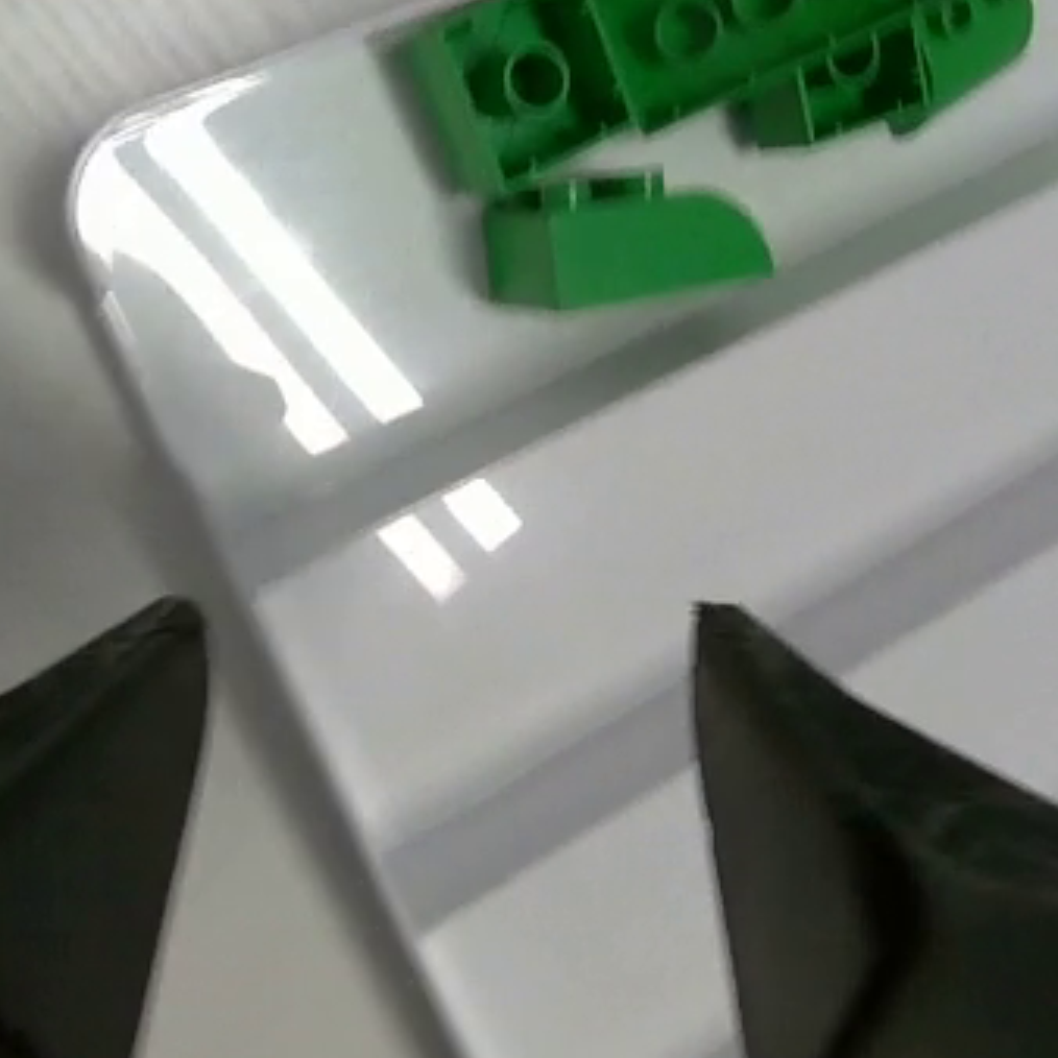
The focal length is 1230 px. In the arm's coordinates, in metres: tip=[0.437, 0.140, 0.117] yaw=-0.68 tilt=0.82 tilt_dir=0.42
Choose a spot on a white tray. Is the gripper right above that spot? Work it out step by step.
White tray: pixel (1003, 449)
Going straight down, the gripper lands at: (239, 493)
Error right in the image ≈ 0.197 m
Error up in the image ≈ -0.003 m
Image right, in the arm's axes = (cos(yaw), sin(yaw)) = (cos(-0.68), sin(-0.68)) = (0.778, -0.629)
Image up, in the arm's axes = (-sin(yaw), cos(yaw)) = (0.629, 0.778)
Move = error right × image right + error up × image up = 0.197 × (0.778, -0.629) + (-0.003) × (0.629, 0.778) = (0.151, -0.126) m
Goal = tip + move = (0.437, 0.140) + (0.151, -0.126) = (0.588, 0.014) m
Distance to move = √(0.151² + (-0.126)²) = 0.197 m
Lined up (within 0.02 m)? 0.197 ≥ 0.02, so no
